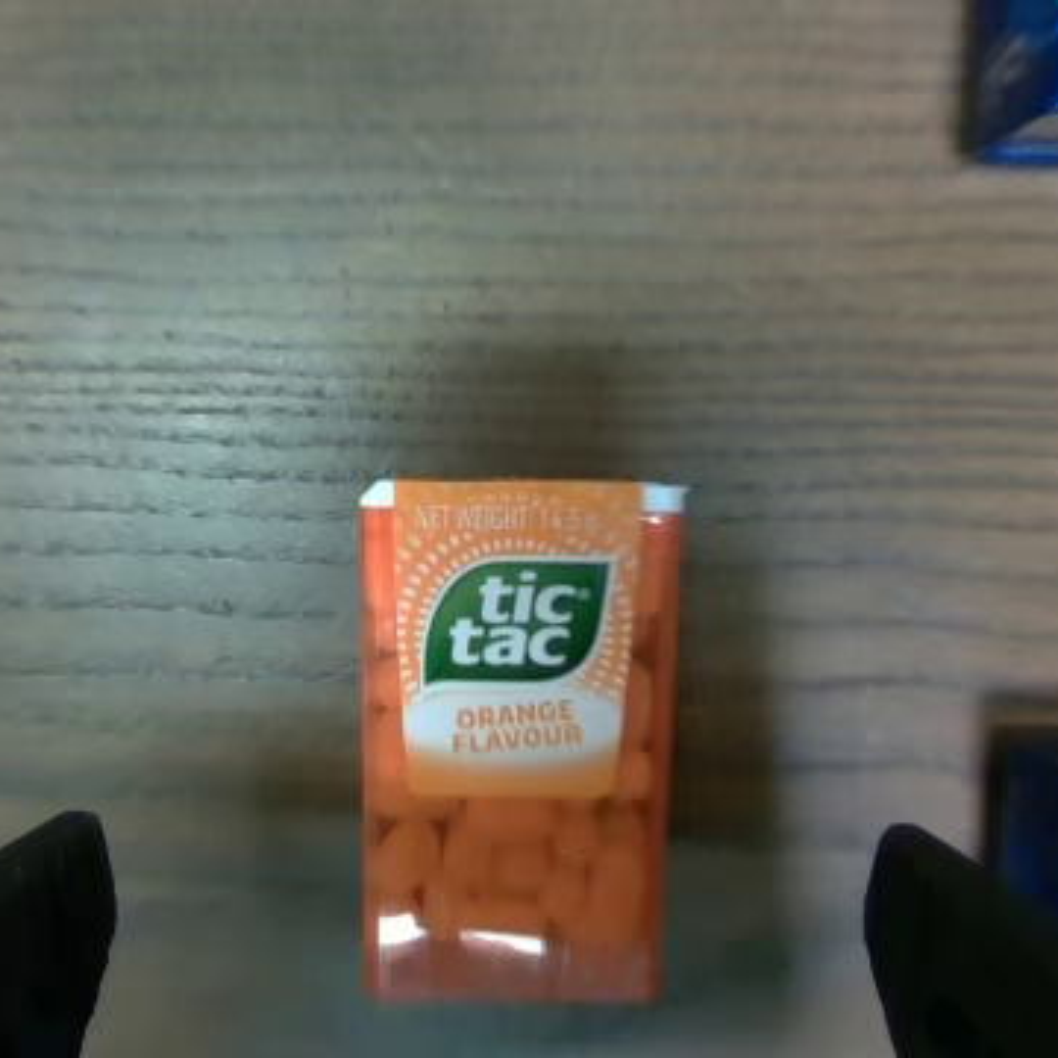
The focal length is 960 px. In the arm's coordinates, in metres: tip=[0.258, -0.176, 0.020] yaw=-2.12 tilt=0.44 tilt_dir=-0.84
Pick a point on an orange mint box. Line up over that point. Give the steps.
Orange mint box: at (515, 745)
Where the gripper would land: (471, 877)
Offset right in the image ≈ 0.004 m
Offset up in the image ≈ 0.014 m
Image right, in the arm's axes = (cos(yaw), sin(yaw)) = (cos(-2.12), sin(-2.12)) = (-0.522, -0.853)
Image up, in the arm's axes = (-sin(yaw), cos(yaw)) = (0.853, -0.522)
Move = offset right · image right + offset up · image up = 0.004 · (-0.522, -0.853) + 0.014 · (0.853, -0.522) = (0.010, -0.011) m
Goal = tip + move = (0.258, -0.176) + (0.010, -0.011) = (0.268, -0.187) m
Distance to move = √(0.010² + (-0.011)²) = 0.015 m
Already lined up (within 0.02 m)? 0.015 < 0.02, so yes
